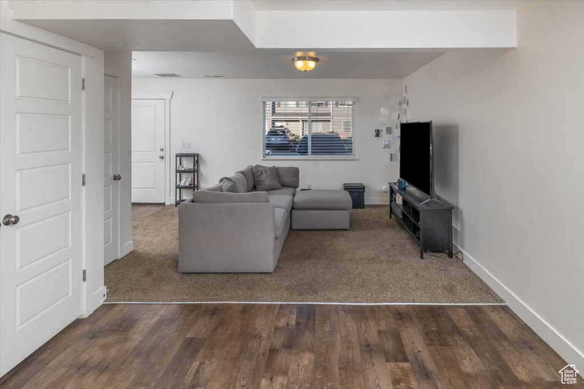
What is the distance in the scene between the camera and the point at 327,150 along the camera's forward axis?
8375mm

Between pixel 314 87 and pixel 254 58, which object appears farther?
pixel 314 87

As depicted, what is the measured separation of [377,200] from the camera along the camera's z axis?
832 cm

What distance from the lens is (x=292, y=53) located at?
5637mm

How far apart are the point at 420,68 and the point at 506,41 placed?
3298mm

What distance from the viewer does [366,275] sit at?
13.5 feet

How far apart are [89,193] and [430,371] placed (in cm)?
253

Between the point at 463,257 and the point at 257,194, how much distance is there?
7.26ft

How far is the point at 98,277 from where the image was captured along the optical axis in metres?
3.40

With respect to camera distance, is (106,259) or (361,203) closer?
(106,259)

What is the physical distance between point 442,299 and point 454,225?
164cm

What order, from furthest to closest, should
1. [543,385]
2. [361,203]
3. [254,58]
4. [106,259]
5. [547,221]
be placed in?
[361,203] > [254,58] > [106,259] > [547,221] > [543,385]

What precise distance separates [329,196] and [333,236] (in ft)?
2.27

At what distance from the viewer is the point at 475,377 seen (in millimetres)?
2371

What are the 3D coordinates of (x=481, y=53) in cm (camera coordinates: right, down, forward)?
(169, -126, 400)

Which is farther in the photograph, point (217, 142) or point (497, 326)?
point (217, 142)

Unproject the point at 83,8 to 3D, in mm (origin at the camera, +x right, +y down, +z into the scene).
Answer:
(-1161, -1035, 2508)

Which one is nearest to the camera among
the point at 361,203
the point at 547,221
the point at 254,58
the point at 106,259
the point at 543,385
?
the point at 543,385

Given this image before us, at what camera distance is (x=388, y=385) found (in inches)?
90.9

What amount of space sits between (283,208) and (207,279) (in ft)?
5.35

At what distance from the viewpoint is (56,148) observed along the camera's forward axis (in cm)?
284

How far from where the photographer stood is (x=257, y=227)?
162 inches

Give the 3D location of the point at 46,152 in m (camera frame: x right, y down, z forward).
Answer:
(-1.49, -0.26, 2.73)
